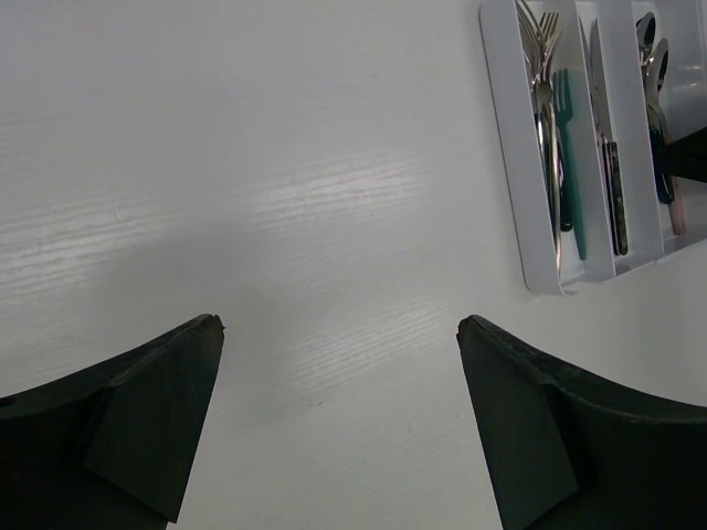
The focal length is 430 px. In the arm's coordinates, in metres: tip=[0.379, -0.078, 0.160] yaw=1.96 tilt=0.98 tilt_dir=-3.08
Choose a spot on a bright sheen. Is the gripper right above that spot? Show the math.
Bright sheen: at (331, 188)
Spot straight below the gripper: (250, 300)
Gap right in the picture ~ 0.055 m
Gap up in the picture ~ 0.077 m
Picture right, in the arm's axes = (cos(yaw), sin(yaw)) = (cos(1.96), sin(1.96)) = (-0.379, 0.925)
Picture up, in the arm's axes = (-sin(yaw), cos(yaw)) = (-0.925, -0.379)
Move = gap right * picture right + gap up * picture up = 0.055 * (-0.379, 0.925) + 0.077 * (-0.925, -0.379) = (-0.092, 0.022) m
New position = tip + move = (0.379, -0.078) + (-0.092, 0.022) = (0.287, -0.056) m
Length of the move = sqrt((-0.092)**2 + 0.022**2) = 0.095 m
Lined up (within 0.02 m)? 0.095 >= 0.02, so no
